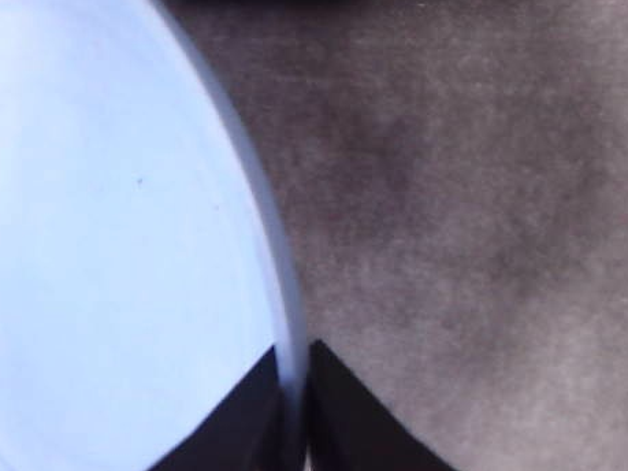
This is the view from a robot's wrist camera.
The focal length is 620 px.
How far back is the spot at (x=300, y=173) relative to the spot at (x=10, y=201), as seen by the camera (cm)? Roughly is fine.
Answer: 5 cm farther.
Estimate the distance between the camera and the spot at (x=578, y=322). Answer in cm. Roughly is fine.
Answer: I'd say 18 cm.
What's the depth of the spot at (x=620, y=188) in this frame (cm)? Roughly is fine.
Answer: 17 cm, roughly.
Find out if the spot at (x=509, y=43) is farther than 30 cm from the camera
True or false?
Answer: false
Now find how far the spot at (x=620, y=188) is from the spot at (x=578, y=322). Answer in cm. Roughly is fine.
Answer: Estimated: 4 cm.
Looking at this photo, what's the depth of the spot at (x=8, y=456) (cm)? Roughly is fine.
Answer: Maybe 20 cm.
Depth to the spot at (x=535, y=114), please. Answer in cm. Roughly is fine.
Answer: 18 cm, roughly.
